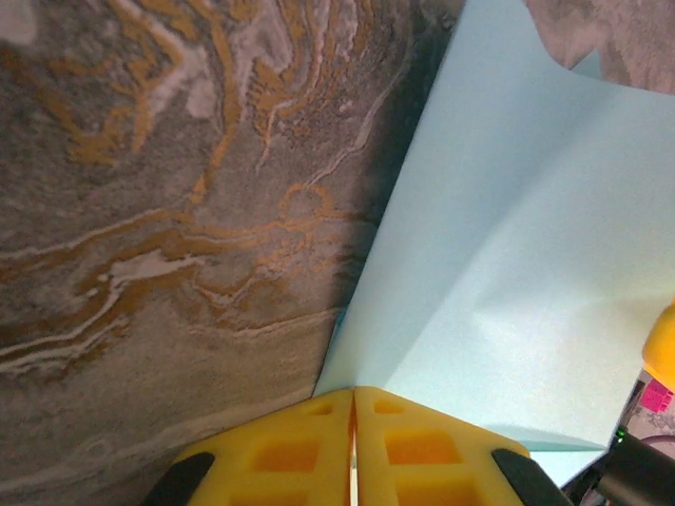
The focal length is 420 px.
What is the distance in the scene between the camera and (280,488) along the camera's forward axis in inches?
2.27

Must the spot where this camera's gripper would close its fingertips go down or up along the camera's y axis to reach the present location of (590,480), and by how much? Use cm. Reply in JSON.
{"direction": "down", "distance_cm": 16.8}

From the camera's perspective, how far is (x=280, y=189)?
0.202ft

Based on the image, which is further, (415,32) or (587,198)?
(587,198)

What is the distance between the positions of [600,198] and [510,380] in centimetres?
5.6

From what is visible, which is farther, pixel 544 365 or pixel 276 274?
pixel 544 365

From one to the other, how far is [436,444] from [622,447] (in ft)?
1.310

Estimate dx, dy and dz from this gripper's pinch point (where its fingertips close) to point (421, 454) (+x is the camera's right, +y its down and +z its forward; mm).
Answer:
(12, 0, -22)

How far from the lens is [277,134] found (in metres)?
0.058

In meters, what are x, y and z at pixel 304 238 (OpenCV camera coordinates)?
(-0.006, -0.002, 0.068)

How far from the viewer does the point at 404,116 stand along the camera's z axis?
0.073 meters

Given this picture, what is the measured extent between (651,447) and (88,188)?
475 millimetres

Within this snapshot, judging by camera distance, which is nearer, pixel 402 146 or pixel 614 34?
pixel 402 146

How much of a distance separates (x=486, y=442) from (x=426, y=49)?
6.6 cm

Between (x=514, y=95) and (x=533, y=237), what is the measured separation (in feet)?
0.123

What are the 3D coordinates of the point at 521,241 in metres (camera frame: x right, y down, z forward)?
(0.045, -0.003, 0.104)

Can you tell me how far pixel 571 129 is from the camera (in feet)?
0.328

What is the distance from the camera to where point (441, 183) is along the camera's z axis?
81 millimetres

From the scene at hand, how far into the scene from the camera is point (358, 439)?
0.220 feet

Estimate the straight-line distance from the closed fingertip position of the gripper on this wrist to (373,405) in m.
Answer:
0.015

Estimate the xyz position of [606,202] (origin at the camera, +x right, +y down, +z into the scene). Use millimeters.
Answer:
(73, -14, 114)

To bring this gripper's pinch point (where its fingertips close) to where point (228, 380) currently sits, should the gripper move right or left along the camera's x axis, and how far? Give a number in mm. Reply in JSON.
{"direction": "left", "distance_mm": 20}

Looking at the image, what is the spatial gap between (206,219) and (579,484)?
17.70 inches

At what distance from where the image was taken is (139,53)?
1.72 inches

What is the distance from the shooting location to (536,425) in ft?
0.426
